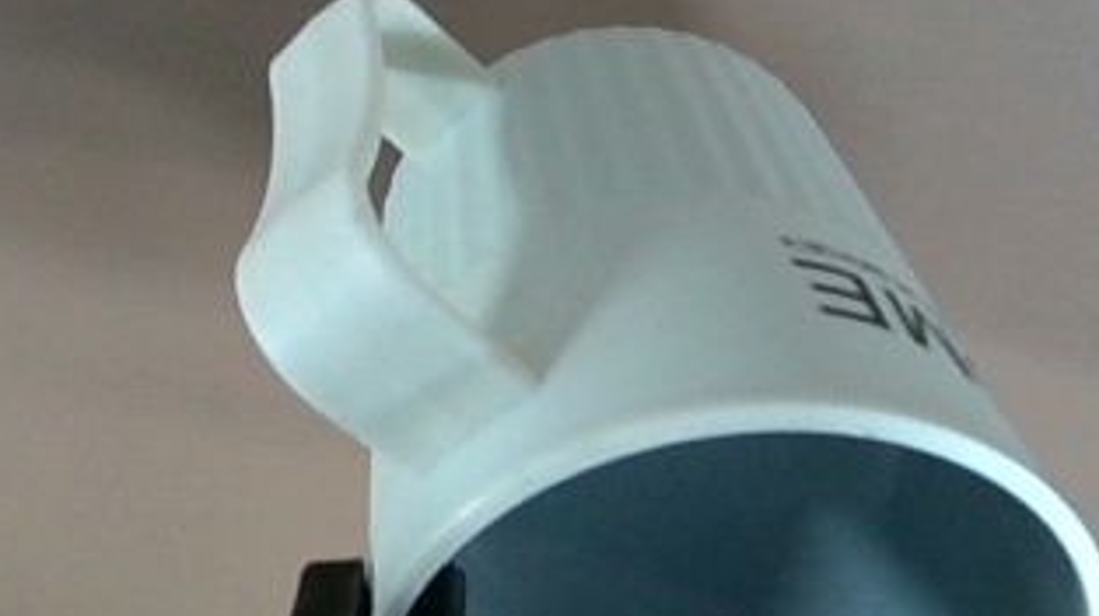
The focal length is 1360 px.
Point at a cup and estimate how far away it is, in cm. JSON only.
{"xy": [631, 351], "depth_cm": 14.1}
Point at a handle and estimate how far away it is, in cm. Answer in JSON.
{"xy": [344, 316], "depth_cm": 14.6}
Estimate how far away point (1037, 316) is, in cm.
29.1
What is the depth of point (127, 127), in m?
0.309
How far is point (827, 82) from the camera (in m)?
0.272
